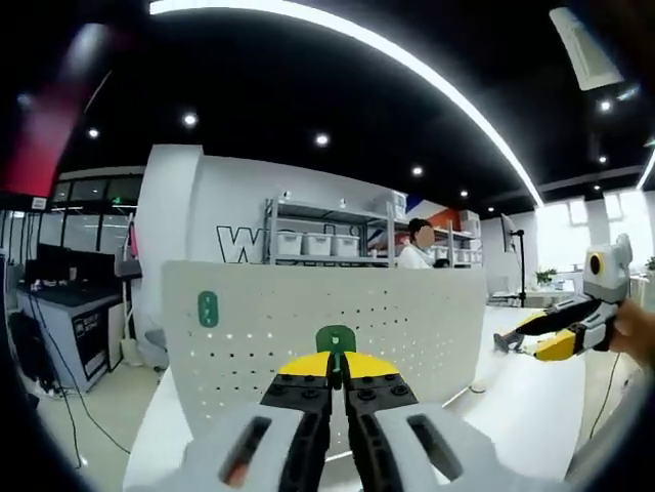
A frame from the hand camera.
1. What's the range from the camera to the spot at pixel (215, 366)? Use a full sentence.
Looking through the camera, the spot at pixel (215, 366) is about 21.5 cm away.
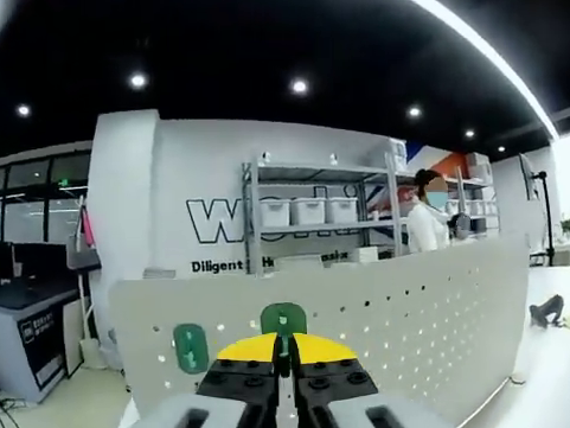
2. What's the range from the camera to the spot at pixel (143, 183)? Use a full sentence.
Looking through the camera, the spot at pixel (143, 183) is about 212.6 cm away.
